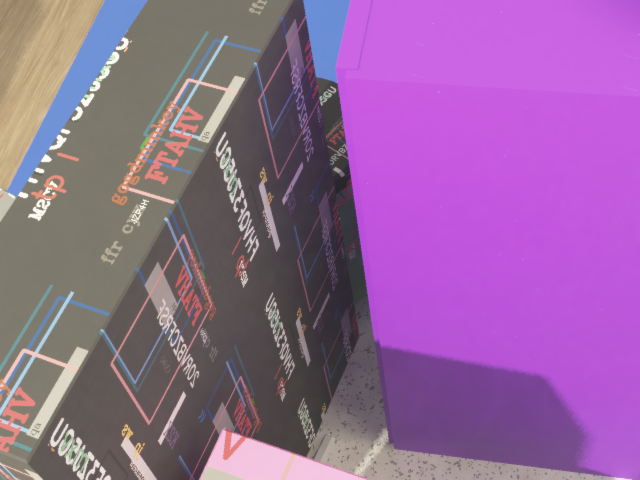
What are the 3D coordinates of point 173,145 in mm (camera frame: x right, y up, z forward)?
(-50, 32, 361)

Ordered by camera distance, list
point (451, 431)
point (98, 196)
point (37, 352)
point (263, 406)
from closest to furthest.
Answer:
1. point (37, 352)
2. point (98, 196)
3. point (263, 406)
4. point (451, 431)

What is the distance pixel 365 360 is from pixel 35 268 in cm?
32.1

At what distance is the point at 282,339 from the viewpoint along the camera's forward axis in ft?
1.631

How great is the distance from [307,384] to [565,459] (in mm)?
145

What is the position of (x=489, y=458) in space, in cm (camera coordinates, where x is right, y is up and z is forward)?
(9.4, -12.2, 58.5)

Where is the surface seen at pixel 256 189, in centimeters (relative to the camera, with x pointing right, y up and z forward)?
(-2.5, 2.0, 41.2)

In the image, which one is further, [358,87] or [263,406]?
[263,406]

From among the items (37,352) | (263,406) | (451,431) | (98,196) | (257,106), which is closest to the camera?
(37,352)

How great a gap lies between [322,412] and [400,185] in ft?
0.856

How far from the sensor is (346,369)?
0.629m

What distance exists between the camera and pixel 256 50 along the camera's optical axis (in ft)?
1.249

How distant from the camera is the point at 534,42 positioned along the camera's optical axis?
331 millimetres

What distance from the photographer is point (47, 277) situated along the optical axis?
338 millimetres

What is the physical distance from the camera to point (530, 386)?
1.633 feet

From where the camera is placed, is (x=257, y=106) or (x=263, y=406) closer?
(x=257, y=106)

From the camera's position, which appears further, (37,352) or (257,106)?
(257,106)

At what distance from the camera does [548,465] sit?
57.9 cm

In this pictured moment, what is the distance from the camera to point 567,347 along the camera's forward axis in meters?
0.458

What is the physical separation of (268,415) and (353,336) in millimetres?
126

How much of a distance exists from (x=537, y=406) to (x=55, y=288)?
271mm

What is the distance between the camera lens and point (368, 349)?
2.082ft

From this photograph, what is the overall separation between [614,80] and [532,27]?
33 millimetres
